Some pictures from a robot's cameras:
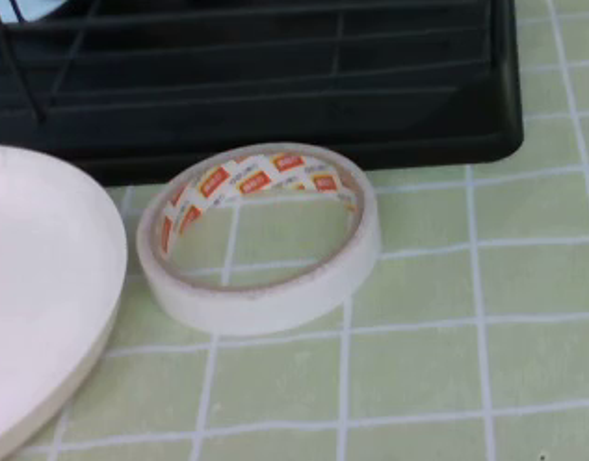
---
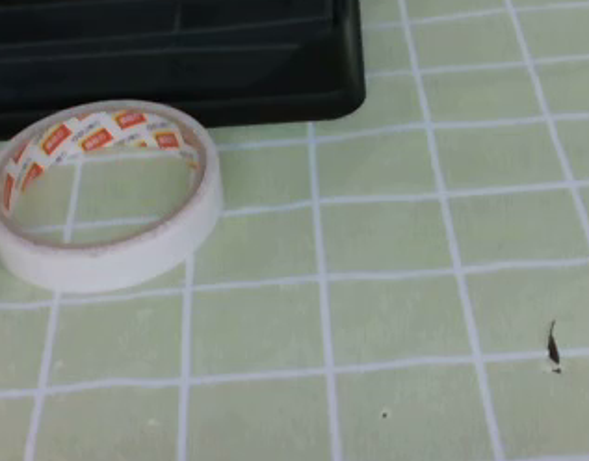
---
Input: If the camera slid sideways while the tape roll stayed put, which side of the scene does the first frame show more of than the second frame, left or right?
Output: left
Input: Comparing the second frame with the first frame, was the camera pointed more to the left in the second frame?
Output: no
